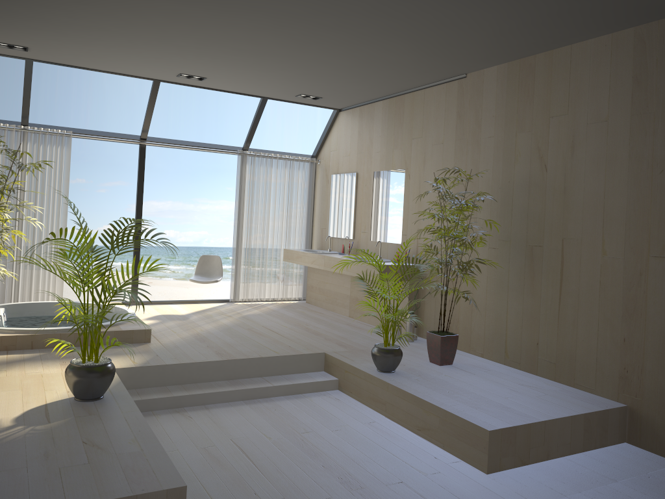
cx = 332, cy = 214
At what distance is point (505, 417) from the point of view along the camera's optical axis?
3.72 metres

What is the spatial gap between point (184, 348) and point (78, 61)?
329cm

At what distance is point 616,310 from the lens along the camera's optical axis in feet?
13.9

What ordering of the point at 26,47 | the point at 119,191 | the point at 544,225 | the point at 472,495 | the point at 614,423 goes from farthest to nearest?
the point at 119,191 → the point at 26,47 → the point at 544,225 → the point at 614,423 → the point at 472,495

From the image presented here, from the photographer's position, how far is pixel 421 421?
402 centimetres

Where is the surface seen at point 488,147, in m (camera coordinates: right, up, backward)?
(1.48, 0.65, -5.47)

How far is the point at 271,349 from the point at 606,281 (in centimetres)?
289

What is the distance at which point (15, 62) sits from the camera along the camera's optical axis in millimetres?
15449

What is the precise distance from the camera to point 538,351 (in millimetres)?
4838

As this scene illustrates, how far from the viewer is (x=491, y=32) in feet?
14.8

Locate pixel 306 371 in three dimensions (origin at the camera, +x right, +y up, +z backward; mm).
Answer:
(-231, -1407, -5178)

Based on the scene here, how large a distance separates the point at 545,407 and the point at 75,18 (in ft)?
15.4

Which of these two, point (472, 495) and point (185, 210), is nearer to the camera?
point (472, 495)

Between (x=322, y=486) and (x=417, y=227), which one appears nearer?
(x=322, y=486)

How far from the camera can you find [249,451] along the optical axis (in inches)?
143

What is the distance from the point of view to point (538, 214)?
4918mm

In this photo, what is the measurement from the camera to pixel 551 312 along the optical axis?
4.75 m

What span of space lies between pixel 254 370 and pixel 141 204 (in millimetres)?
3332

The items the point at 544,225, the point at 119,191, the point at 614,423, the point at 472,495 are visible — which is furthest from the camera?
the point at 119,191

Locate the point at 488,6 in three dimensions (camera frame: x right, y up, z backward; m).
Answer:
(1.08, 1.45, -3.99)

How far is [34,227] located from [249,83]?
9.85ft

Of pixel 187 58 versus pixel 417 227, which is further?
pixel 417 227

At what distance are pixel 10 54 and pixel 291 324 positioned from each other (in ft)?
13.6
